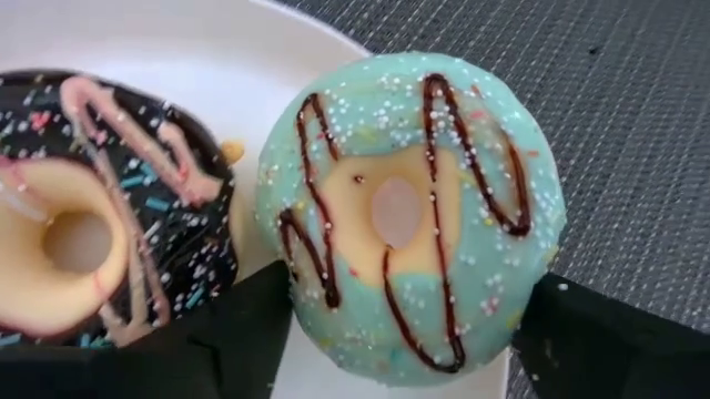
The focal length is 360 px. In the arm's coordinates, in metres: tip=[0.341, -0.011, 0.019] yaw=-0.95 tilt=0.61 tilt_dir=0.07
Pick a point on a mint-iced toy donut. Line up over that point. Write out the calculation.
Mint-iced toy donut: pixel (411, 203)
Spot straight below the gripper: (391, 266)
Error right in the picture ~ -0.008 m, after correcting for the viewing angle (in raw pixels, the point is right of the landing spot)
Error up in the picture ~ 0.014 m
Picture right, in the arm's axes = (cos(yaw), sin(yaw)) = (cos(-0.95), sin(-0.95)) = (0.582, -0.813)
Picture up, in the arm's axes = (-sin(yaw), cos(yaw)) = (0.813, 0.582)
Move = error right * picture right + error up * picture up = -0.008 * (0.582, -0.813) + 0.014 * (0.813, 0.582) = (0.007, 0.015) m
Target = tip + move = (0.341, -0.011) + (0.007, 0.015) = (0.348, 0.004) m
Length of the move = sqrt(0.007**2 + 0.015**2) = 0.017 m
Lined up to begin with (within 0.02 m)? 0.017 < 0.02, so yes
